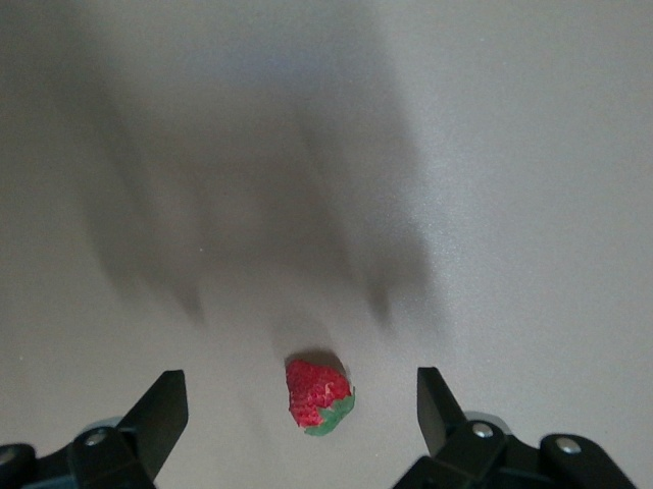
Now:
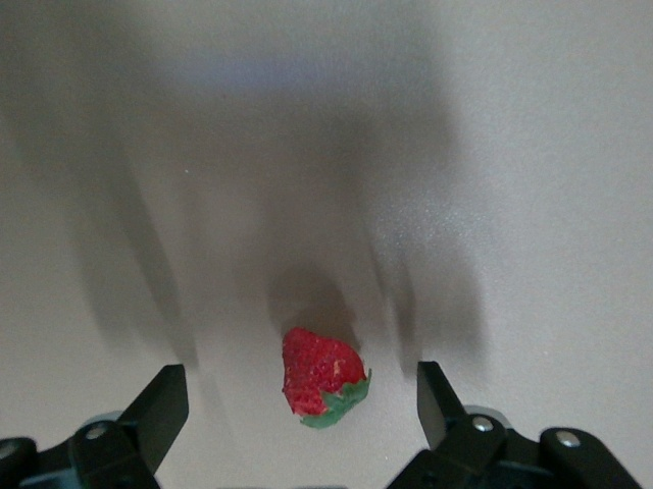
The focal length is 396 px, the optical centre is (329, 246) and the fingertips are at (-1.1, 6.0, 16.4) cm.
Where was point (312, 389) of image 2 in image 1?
[310, 406]
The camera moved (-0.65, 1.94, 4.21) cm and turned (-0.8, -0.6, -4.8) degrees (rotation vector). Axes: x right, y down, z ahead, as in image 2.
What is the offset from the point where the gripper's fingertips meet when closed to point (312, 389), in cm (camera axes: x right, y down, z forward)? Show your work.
In image 1: (310, 406)
Lens distortion: small
With the camera's turn undone = (310, 406) rotated by (0.8, 0.6, 4.8) degrees = (301, 398)
Disparity in x = 301 - 312 = -11 px
Pixels from centre = 301 - 329 = -28 px
Depth = (focal length * move right - pixels from centre * move ahead) / disparity = (396 * (-0.65) - (-28) * 4.21) / (-11) = (-257.4 - (-117.88)) / (-11) = -139.52 / (-11) = 12.7 cm
Right of the camera = (x - centre x) * depth / focal length = (312 - 329) * 12.7 / 396 = -0.5 cm
Down from the camera = (y - centre y) * depth / focal length = (389 - 246) * 12.7 / 396 = 4.6 cm
Offset = (right, down, depth) - fingertips = (-0.5, 4.6, 12.7) - (-1.1, 6.0, 16.4) = (0.6, -1.4, -3.7) cm
Would closing now pinch that exact spot? no
